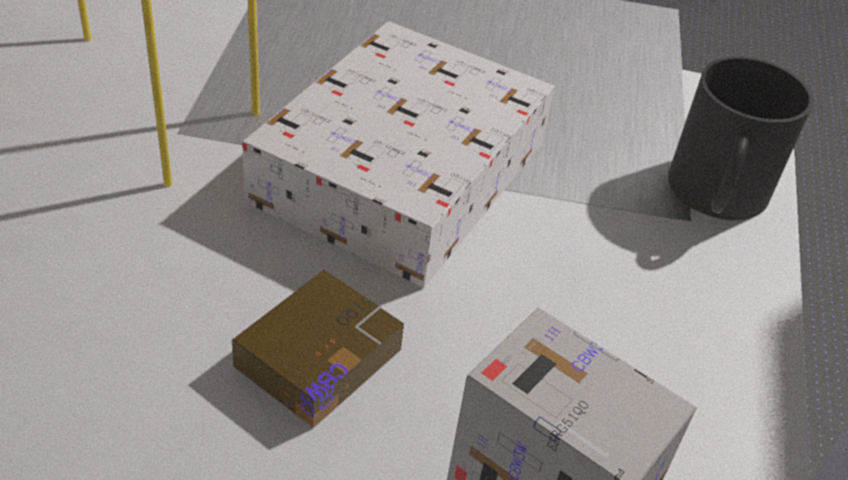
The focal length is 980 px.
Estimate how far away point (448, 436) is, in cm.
63.5
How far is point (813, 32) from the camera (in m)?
2.680
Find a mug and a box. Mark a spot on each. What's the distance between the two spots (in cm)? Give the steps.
Mug: at (738, 137), depth ≈ 74.9 cm
Box: at (317, 346), depth ≈ 64.1 cm
Offset in the image plane ≈ 34.2 cm
Depth offset = 74.9 - 64.1 = 10.8 cm
Distance = √(offset in the image plane² + depth offset²) = √(34.2² + 10.8²) = 35.9 cm
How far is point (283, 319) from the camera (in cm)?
65.5
